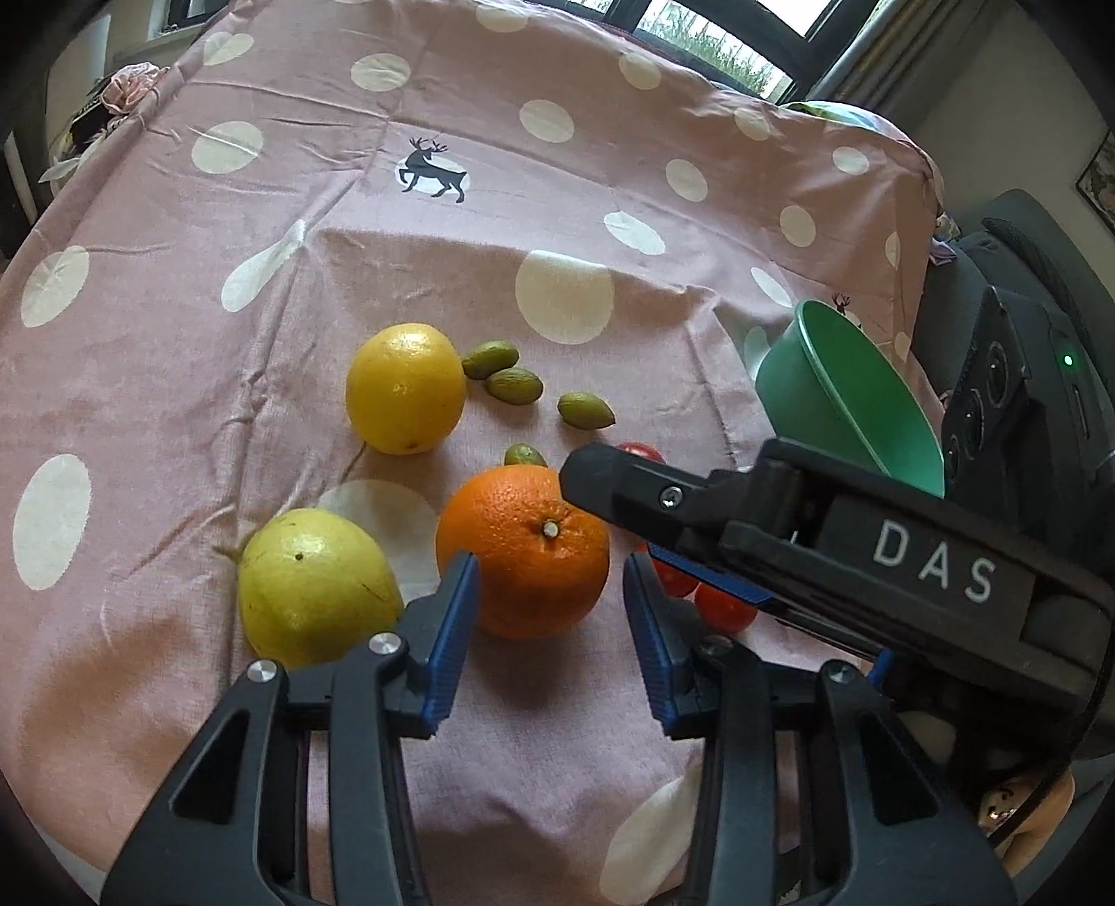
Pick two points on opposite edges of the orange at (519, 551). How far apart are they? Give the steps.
Physical size ≈ 6.0 cm
Endpoints: (460, 487), (582, 618)
Size in the image = sqrt((582 - 460)^2 + (618 - 487)^2) = 179 px
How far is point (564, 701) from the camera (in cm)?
14.4
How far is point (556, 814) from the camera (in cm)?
9.9
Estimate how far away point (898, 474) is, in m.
0.30
